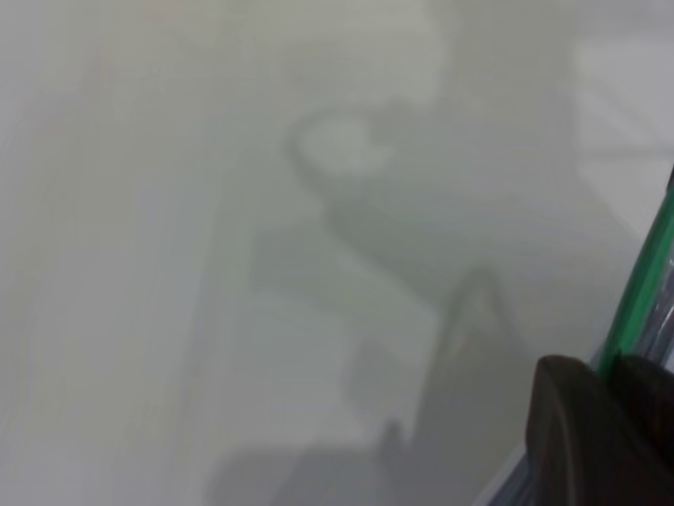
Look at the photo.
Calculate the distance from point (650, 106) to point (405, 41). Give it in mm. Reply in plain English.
Best guess: 118 mm.
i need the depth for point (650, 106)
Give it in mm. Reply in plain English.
Depth: 304 mm.
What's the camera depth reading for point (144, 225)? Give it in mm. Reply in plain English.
Point (144, 225) sits about 281 mm away.
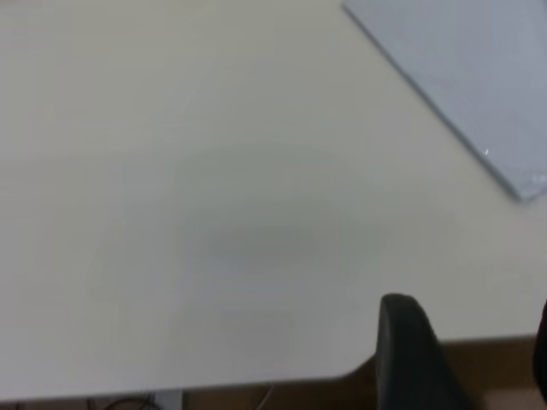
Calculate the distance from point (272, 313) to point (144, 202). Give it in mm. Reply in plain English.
Best guess: 167 mm.
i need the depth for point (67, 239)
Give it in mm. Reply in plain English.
Depth: 497 mm.
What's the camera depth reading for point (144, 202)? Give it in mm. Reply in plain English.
Point (144, 202) sits about 515 mm away.
